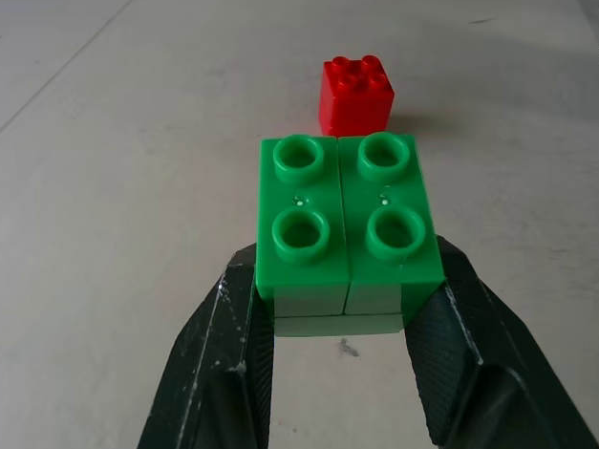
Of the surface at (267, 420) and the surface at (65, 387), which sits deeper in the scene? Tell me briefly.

the surface at (65, 387)

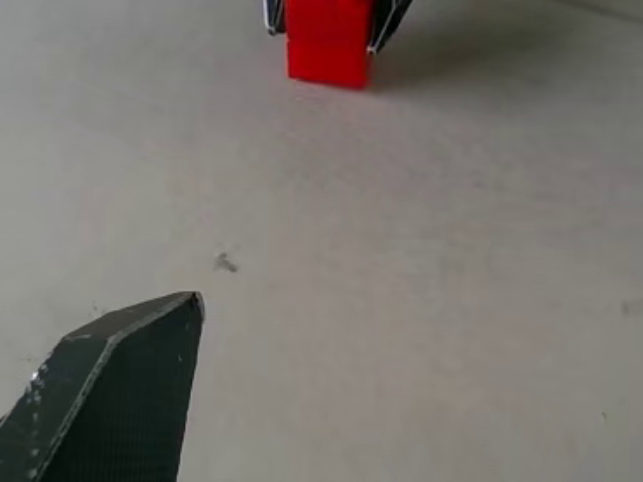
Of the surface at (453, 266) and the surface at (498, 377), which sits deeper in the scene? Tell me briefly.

the surface at (453, 266)

